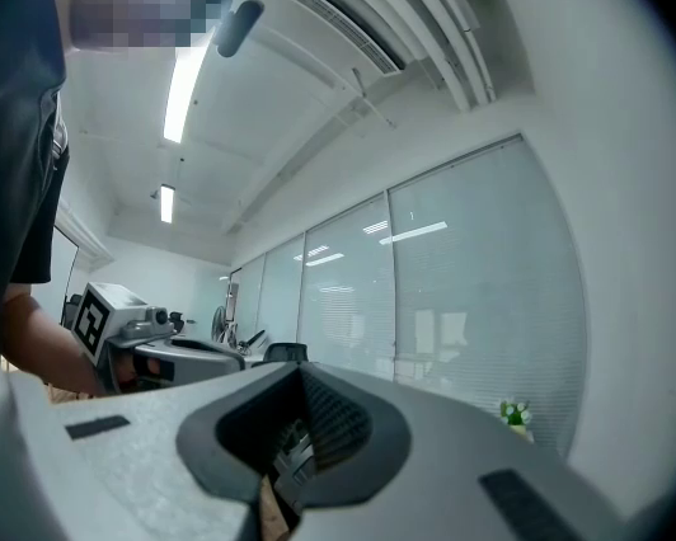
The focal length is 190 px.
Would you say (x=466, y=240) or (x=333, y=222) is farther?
(x=333, y=222)

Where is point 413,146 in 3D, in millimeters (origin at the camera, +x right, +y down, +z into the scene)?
(672, -1049, 1449)

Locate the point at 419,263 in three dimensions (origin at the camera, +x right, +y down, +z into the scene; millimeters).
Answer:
(565, -47, 1292)

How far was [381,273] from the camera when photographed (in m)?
1.486

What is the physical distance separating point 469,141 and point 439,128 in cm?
31.9

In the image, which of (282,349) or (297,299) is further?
(297,299)

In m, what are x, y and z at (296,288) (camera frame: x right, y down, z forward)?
(-0.478, 0.217, 2.185)

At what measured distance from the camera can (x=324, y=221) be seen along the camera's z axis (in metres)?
2.093

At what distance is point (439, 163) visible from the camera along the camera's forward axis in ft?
4.169

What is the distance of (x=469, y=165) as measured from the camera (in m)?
1.121

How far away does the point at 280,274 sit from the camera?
8.190 ft

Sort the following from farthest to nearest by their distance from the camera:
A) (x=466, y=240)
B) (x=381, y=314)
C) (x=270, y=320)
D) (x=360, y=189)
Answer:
(x=270, y=320) > (x=360, y=189) > (x=381, y=314) > (x=466, y=240)

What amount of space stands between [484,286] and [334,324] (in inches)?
46.67

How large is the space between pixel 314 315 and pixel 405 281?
980 mm

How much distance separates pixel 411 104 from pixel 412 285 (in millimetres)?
1739

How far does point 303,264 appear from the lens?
7.211ft

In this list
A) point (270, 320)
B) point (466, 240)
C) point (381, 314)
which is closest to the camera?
point (466, 240)

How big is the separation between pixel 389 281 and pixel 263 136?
238.8 centimetres

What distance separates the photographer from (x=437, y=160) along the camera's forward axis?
1279 mm

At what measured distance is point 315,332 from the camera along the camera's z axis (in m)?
1.825

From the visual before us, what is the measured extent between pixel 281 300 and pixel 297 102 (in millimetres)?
2413

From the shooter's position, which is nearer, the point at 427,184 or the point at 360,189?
the point at 427,184

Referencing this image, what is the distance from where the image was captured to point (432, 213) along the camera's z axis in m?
1.283
